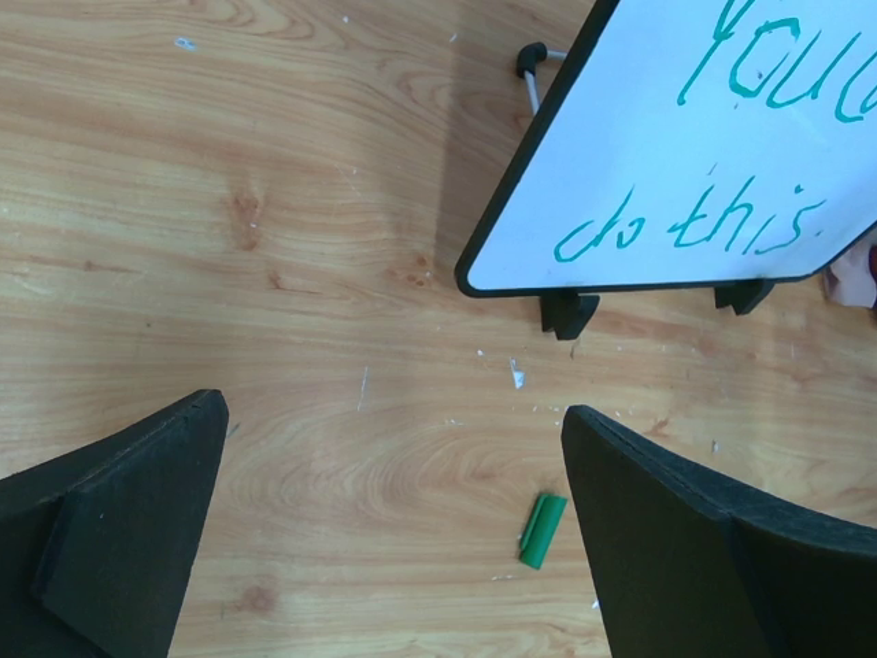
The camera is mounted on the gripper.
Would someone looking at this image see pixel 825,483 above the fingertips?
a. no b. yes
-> a
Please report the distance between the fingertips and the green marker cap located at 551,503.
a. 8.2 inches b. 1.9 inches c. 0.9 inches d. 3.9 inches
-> a
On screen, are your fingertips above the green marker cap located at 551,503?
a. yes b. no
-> a
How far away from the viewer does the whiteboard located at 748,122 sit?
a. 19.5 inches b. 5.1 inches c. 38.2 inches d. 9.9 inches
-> d
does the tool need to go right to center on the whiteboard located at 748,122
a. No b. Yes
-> b
